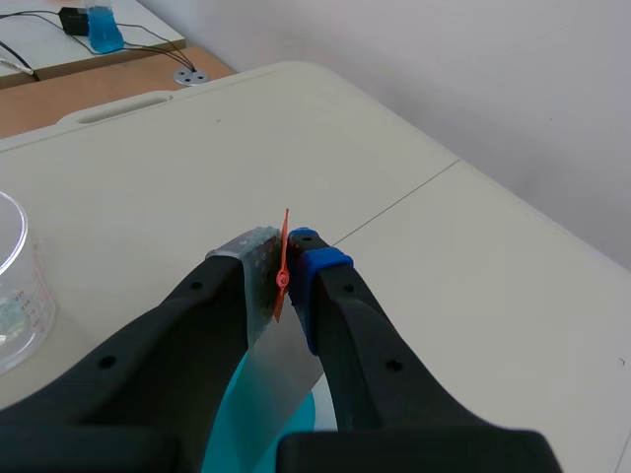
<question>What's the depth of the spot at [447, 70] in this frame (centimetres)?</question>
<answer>56.1 cm.</answer>
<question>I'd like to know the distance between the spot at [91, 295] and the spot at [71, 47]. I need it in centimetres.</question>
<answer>78.7 cm.</answer>
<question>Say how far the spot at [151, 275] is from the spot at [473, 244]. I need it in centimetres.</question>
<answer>28.9 cm.</answer>
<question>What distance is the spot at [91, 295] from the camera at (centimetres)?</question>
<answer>27.3 cm.</answer>
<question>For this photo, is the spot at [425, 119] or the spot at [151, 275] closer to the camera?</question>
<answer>The spot at [151, 275].</answer>
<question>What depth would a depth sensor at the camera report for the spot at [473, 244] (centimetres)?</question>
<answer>37.4 cm.</answer>
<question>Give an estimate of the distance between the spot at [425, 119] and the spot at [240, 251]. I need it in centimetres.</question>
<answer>58.7 cm.</answer>
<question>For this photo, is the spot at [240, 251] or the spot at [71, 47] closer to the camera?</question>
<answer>The spot at [240, 251].</answer>
